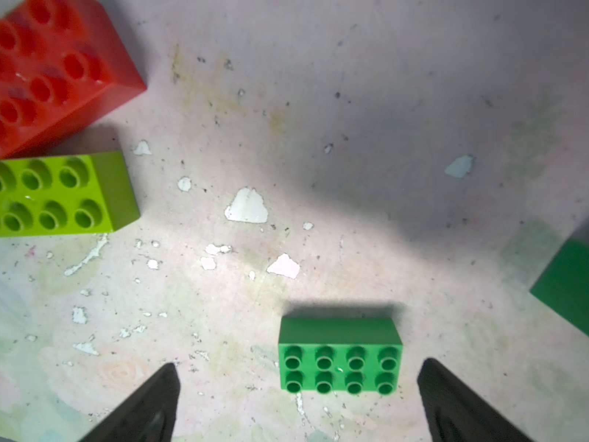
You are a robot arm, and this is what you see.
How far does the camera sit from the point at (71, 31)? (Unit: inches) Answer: Approximately 3.5 inches
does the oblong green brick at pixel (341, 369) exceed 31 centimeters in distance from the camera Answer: No
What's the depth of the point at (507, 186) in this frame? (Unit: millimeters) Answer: Approximately 115 millimeters
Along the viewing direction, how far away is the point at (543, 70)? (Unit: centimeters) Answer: Approximately 10.1 centimeters
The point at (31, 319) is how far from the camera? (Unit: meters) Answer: Approximately 0.152 meters
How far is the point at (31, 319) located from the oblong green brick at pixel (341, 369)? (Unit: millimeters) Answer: Approximately 189 millimeters
